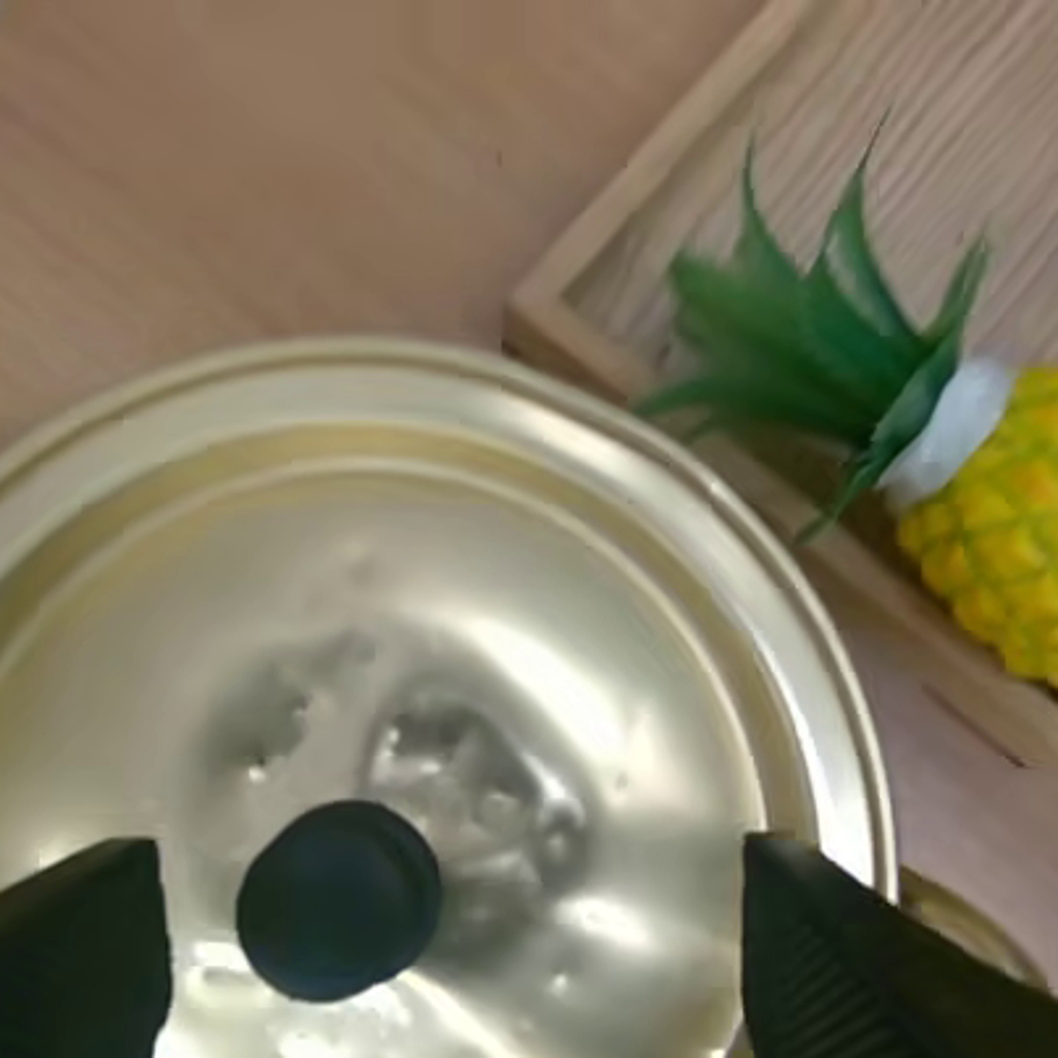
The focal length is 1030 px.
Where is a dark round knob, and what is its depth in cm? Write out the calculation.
Pixel: (342, 899)
Endpoints: (265, 979), (414, 831)
Size in the image = √((414 − 265)² + (979 − 831)²) = 210 px
True size ≈ 2.8 cm
Depth = focal length × true size / size in the image = 1030 × 2.8 / 210 = 13.7 cm
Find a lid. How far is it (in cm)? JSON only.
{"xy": [276, 584], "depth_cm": 16.3}
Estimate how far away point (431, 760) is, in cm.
15.9
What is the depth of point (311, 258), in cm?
24.1
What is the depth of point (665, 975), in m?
0.162
